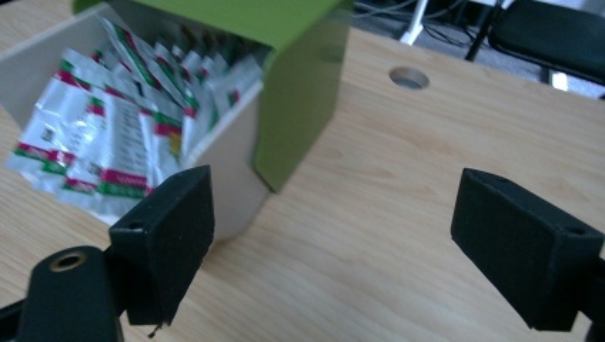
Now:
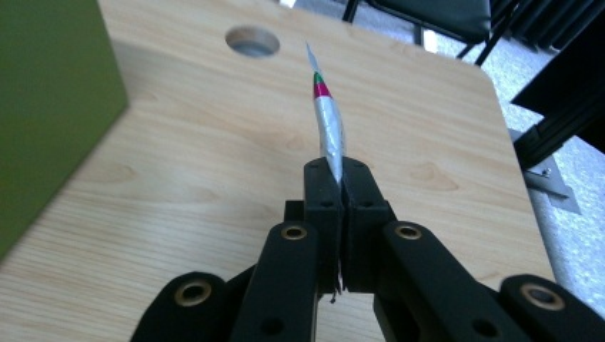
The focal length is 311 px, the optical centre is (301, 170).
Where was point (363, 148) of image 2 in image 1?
[498, 160]
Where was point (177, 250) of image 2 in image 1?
[371, 201]
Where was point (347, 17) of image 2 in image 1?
[469, 58]
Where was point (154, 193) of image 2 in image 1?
[354, 167]
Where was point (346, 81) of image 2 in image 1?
[483, 110]
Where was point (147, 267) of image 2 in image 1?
[355, 207]
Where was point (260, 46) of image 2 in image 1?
[411, 81]
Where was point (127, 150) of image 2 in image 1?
[335, 140]
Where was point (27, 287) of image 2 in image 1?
[295, 203]
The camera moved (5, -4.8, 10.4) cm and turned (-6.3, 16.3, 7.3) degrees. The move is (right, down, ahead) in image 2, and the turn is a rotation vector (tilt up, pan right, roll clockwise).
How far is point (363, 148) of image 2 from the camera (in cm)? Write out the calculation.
In image 1: (498, 160)
Lens distortion: small
With the camera's turn undone = (498, 160) rotated by (6.3, -16.3, -7.3) degrees = (388, 112)
Parallax in y = 112 - 148 = -36 px
Pixels from centre = 112 - 170 = -58 px
Depth = (focal length · move down - pixels from centre · move ahead) / parallax = (311 · (-4.8) - (-58) · 10.4) / (-36) = (-1492.8 - (-603.2)) / (-36) = -889.6 / (-36) = 24.7 cm
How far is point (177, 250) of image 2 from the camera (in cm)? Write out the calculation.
In image 1: (371, 201)
Lens distortion: small
With the camera's turn undone = (371, 201) rotated by (6.3, -16.3, -7.3) degrees = (283, 163)
Parallax in x = 283 - 177 = 106 px
Pixels from centre = 283 - 301 = -18 px
Depth = (focal length · move right - pixels from centre · move ahead) / parallax = (311 · 5 - (-18) · 10.4) / 106 = (1555 - (-187.2)) / 106 = 1742.2 / 106 = 16.4 cm
